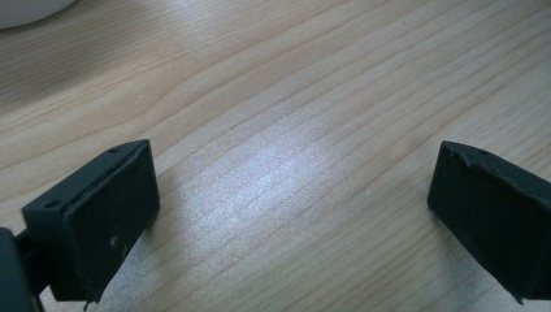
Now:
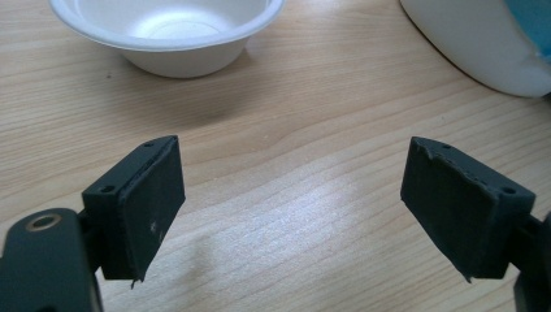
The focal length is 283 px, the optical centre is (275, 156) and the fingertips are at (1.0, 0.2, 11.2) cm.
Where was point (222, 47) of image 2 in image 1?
out of view
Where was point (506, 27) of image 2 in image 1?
out of view
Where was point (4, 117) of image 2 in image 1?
out of view
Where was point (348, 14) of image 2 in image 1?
out of view
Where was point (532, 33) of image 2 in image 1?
out of view
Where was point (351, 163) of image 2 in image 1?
[268, 114]
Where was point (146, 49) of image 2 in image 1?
out of view
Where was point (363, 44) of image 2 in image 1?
out of view
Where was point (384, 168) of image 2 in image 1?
[317, 113]
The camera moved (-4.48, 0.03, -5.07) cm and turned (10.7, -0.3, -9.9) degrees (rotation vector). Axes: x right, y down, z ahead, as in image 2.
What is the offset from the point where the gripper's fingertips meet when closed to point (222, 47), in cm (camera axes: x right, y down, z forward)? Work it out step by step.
In image 1: out of view, so can't triangulate
Depth ≈ 16.0 cm
Right of the camera = (x - centre x) × depth / focal length = (222 - 275) × 16.0 / 283 = -3.0 cm
Down from the camera = (y - centre y) × depth / focal length = (47 - 156) × 16.0 / 283 = -6.2 cm
From the fingertips = (right, down, depth) - fingertips = (-3.0, -6.2, 16.0) - (1.0, 0.2, 11.2) = (-4.0, -6.4, 4.8) cm
Would closing now pinch that exact spot? no
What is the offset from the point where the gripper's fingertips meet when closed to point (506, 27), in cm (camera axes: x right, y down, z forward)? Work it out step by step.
In image 1: out of view, so can't triangulate
Depth ≈ 18.1 cm
Right of the camera = (x - centre x) × depth / focal length = (506 - 275) × 18.1 / 283 = 14.8 cm
Down from the camera = (y - centre y) × depth / focal length = (27 - 156) × 18.1 / 283 = -8.3 cm
From the fingertips = (right, down, depth) - fingertips = (14.8, -8.3, 18.1) - (1.0, 0.2, 11.2) = (13.8, -8.5, 6.9) cm
Would closing now pinch that exact spot? no
